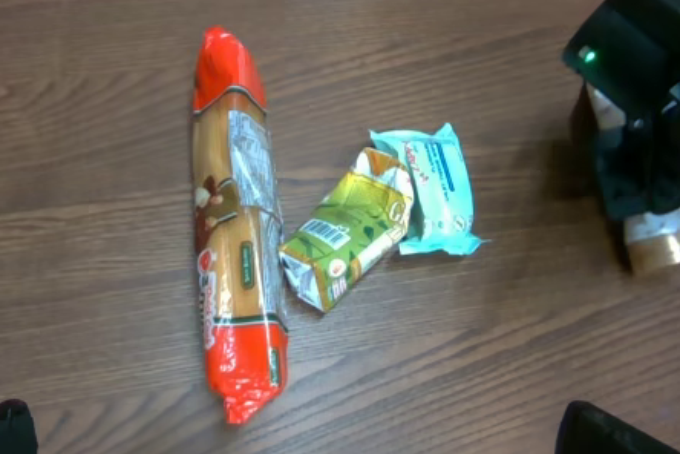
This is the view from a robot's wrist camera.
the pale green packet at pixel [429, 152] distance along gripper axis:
33cm
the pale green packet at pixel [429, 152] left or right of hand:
right
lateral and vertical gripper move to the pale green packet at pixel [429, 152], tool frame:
right: 12cm and down: 3cm
